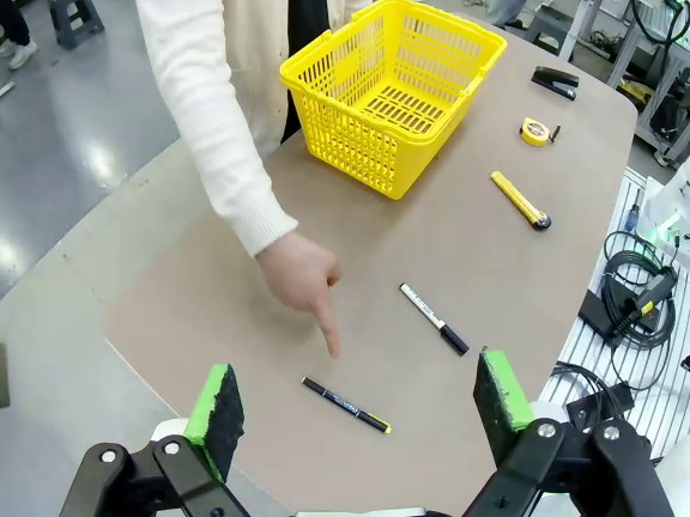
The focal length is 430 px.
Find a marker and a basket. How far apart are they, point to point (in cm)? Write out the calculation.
Marker: pixel (446, 332), depth ≈ 59.6 cm
Basket: pixel (382, 86), depth ≈ 87.6 cm
Difference in the image plane ≈ 45.4 cm
Depth difference = 87.6 − 59.6 = 28.0 cm
Straight-line distance = √(difference in the image plane² + depth difference²) = √(45.4² + 28.0²) = 53.3 cm
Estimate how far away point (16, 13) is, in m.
2.27
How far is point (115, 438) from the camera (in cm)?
124.4
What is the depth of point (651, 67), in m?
2.23
